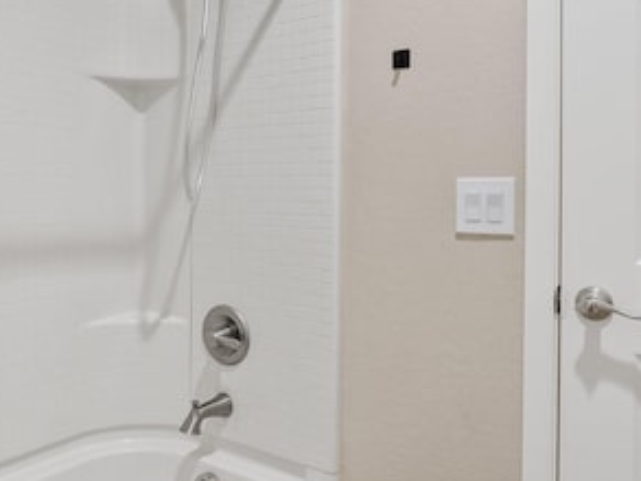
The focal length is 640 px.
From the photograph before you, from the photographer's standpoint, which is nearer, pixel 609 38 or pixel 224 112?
pixel 609 38

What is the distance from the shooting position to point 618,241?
1.35 metres

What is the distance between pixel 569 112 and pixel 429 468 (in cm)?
84

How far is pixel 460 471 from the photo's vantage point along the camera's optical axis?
152 cm

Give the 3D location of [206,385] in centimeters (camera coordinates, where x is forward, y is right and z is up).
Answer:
(182, -33, -42)

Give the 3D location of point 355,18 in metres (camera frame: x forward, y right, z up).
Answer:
(1.57, 0.08, 0.54)

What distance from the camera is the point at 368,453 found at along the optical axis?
5.33 ft

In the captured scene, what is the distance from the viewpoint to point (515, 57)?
140 cm

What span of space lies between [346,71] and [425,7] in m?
0.23

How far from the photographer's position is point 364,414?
5.33 ft

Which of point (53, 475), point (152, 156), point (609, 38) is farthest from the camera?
point (152, 156)

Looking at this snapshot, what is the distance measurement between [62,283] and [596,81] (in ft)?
4.40

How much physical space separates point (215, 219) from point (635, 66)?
1.02 m

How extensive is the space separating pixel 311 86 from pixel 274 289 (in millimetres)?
531

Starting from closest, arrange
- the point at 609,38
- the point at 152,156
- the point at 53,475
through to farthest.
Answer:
the point at 609,38, the point at 53,475, the point at 152,156

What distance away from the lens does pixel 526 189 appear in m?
1.40

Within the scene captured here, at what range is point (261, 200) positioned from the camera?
1.68 metres

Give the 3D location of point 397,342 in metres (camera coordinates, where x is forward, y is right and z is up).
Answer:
(1.57, 0.17, -0.24)

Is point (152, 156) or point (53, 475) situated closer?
point (53, 475)

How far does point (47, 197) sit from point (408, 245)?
0.93 meters

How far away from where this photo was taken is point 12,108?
4.87 feet

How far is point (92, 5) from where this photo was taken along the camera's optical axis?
1.68 meters

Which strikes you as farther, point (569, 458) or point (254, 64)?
point (254, 64)
